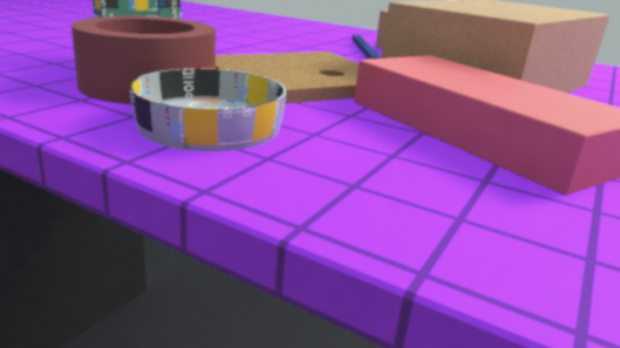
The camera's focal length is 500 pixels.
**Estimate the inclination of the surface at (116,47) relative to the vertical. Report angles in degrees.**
0°

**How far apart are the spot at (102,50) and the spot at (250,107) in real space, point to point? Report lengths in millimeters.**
134 mm

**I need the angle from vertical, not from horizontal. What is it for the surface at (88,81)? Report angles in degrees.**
0°

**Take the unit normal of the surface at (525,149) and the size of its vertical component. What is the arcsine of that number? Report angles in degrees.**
0°

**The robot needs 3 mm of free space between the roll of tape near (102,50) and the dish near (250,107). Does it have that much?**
yes

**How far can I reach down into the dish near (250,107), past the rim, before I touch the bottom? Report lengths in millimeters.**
22 mm

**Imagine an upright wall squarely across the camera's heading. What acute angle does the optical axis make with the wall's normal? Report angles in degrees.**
24°

